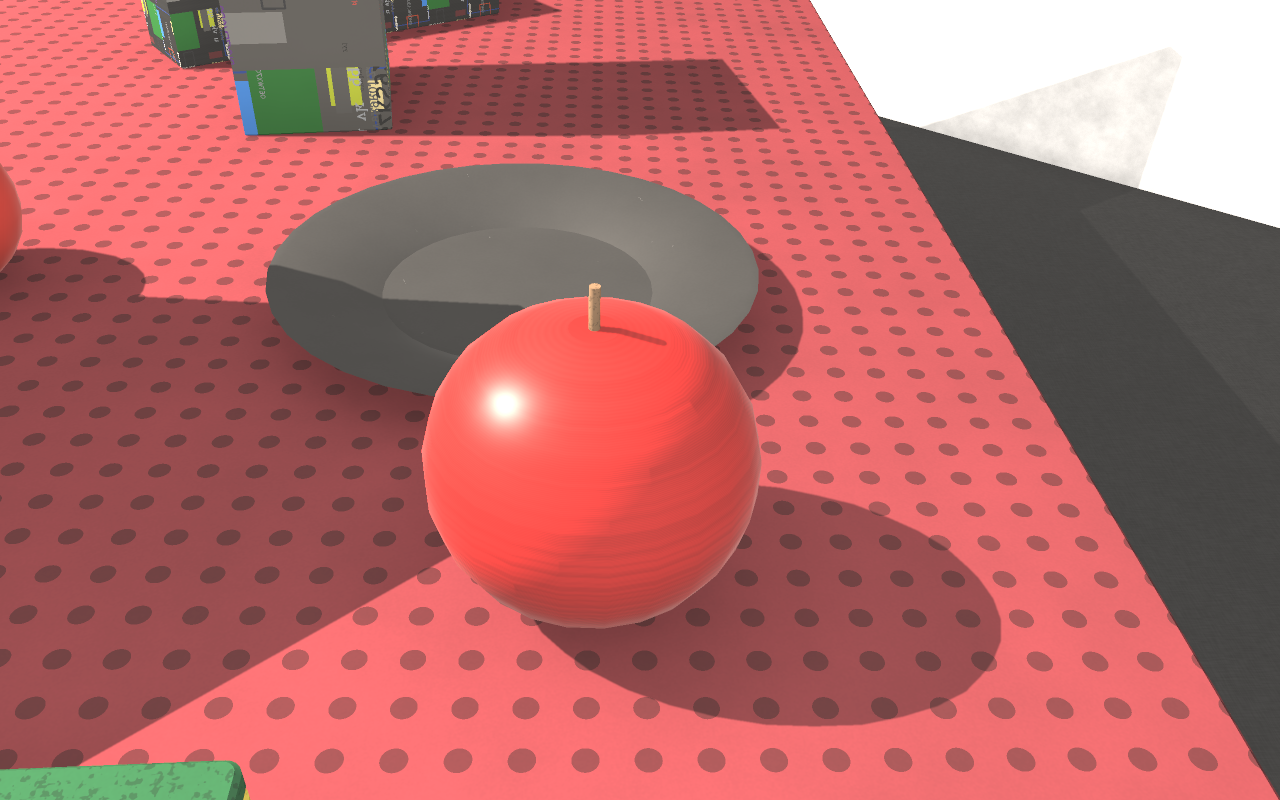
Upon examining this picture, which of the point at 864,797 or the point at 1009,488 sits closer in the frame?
the point at 864,797

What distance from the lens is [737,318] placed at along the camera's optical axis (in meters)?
0.333

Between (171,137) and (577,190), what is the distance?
0.202 m

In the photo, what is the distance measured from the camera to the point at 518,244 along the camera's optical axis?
392mm

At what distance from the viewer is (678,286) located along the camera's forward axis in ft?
1.187

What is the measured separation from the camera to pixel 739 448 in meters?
0.219

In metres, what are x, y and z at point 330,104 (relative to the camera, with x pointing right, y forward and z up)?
(-0.143, 0.478, 0.137)

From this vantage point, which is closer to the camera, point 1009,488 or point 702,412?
point 702,412

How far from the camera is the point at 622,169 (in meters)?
0.463

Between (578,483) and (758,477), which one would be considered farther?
(758,477)

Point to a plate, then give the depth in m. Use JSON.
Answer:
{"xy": [494, 259], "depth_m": 0.382}

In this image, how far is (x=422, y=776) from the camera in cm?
21.1

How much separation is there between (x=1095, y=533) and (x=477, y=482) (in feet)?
0.563

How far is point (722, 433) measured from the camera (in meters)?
0.214

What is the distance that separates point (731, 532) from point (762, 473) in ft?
0.244

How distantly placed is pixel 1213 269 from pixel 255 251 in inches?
75.19

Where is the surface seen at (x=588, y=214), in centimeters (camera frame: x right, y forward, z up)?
(-2.0, 40.6, 7.3)

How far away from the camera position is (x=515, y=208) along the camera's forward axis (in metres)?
0.408
